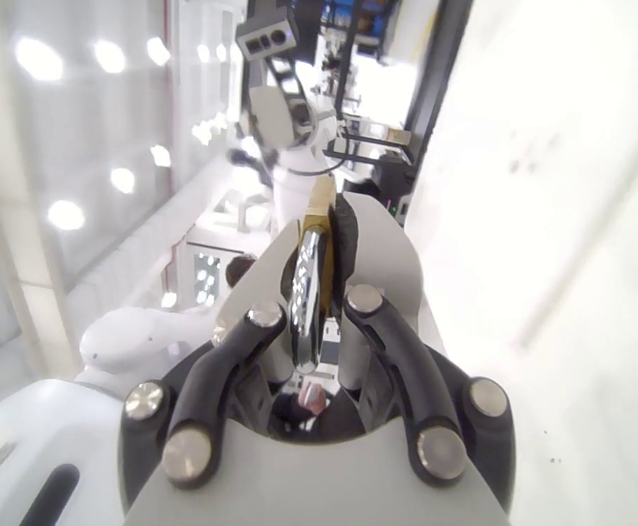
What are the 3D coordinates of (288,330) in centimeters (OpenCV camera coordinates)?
(-0.8, 1.8, 9.2)

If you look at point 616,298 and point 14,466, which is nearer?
point 616,298

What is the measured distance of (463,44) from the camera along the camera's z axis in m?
0.46

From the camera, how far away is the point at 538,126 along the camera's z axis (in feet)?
0.86

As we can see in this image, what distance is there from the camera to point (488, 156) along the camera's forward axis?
1.128ft

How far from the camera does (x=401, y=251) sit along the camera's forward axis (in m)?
0.11

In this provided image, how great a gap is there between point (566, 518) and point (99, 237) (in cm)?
531.9

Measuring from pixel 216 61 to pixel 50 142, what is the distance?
281.7cm

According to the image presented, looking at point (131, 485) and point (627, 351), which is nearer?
point (131, 485)

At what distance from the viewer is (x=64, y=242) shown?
3.98 metres

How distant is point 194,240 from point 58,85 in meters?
2.87

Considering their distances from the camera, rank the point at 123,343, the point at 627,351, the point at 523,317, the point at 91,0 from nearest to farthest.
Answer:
the point at 627,351, the point at 523,317, the point at 123,343, the point at 91,0

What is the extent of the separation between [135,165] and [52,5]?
2121mm

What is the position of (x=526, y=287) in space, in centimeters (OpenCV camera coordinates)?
(16.3, 2.0, 26.0)

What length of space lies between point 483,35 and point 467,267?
0.972 ft

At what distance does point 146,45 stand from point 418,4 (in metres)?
3.65

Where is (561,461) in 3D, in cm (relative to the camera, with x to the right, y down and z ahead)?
(14.8, 12.2, 20.4)

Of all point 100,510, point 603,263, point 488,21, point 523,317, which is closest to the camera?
point 603,263

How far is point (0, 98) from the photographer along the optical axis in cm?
279.9

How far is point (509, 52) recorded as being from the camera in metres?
0.32

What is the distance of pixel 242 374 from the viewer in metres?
0.08

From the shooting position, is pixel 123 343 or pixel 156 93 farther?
pixel 156 93

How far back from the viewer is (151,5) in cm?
422.6
